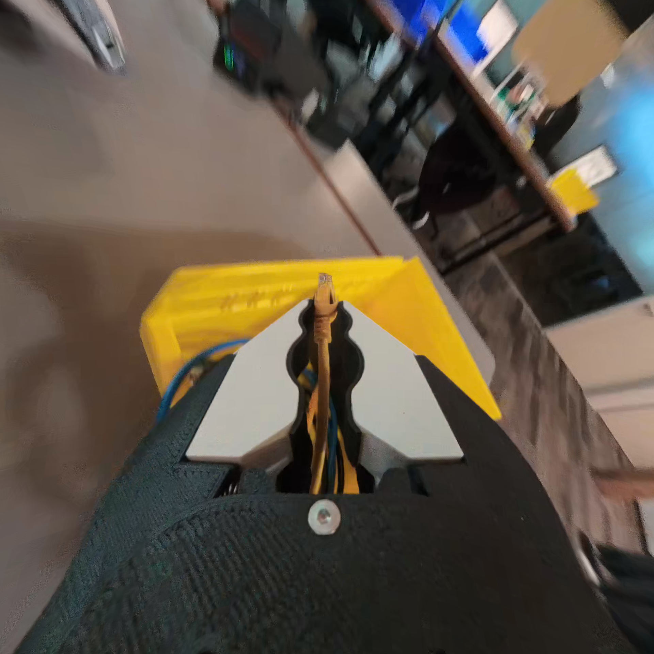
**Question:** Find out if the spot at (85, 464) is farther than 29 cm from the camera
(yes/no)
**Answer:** No

